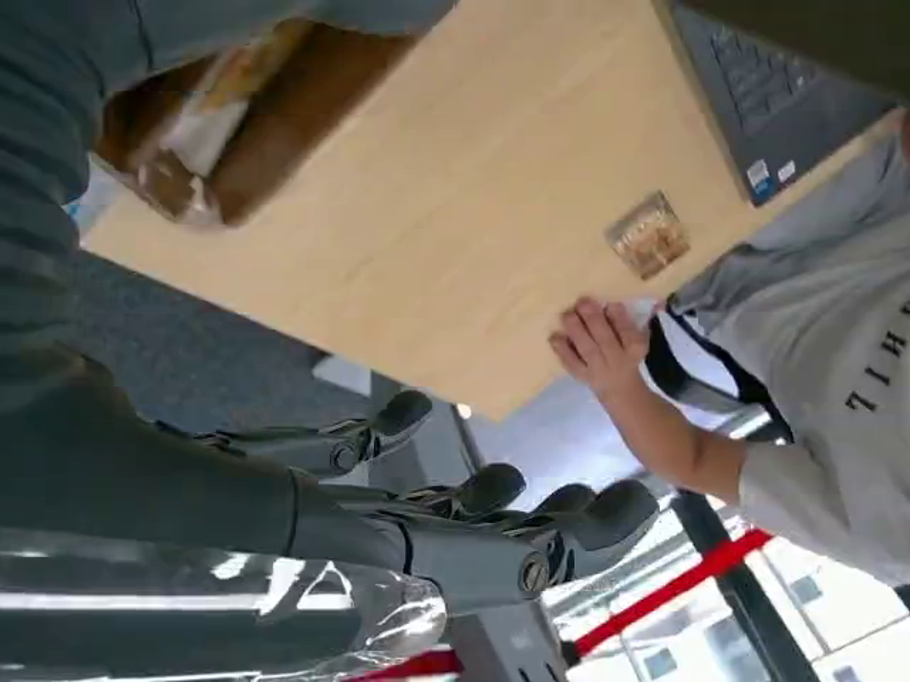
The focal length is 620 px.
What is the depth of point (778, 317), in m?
0.881
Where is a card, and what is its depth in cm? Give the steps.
Pixel: (651, 235)
Edges: (620, 258), (677, 216)
Apparent size = √((677 − 620)² + (258 − 216)²) = 71 px
Actual size ≈ 6.1 cm
Depth = focal length × actual size / apparent size = 620 × 6.1 / 71 = 53.3 cm
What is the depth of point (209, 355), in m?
1.497
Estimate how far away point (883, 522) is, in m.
0.703
